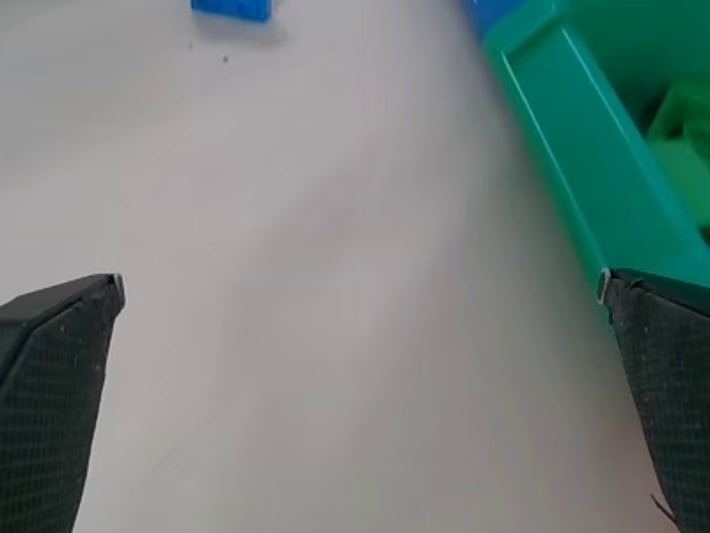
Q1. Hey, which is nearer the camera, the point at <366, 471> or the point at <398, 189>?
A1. point at <366, 471>

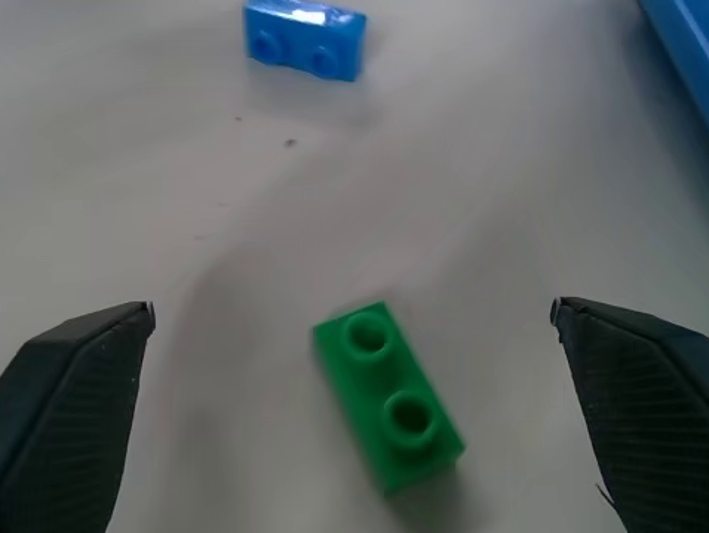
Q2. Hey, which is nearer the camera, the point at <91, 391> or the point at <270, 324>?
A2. point at <91, 391>

